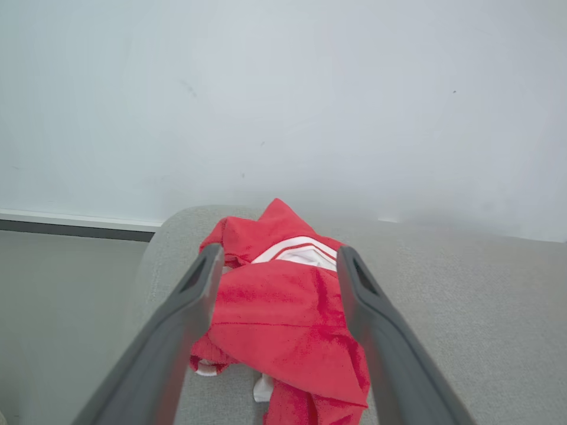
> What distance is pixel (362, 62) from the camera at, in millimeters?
529 mm
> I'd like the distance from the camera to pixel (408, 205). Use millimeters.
746 mm
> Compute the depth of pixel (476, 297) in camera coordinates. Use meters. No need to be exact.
0.40 m
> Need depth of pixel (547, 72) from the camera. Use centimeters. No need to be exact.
54 cm
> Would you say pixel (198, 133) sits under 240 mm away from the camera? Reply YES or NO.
NO
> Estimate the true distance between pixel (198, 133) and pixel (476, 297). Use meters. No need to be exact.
0.56 m
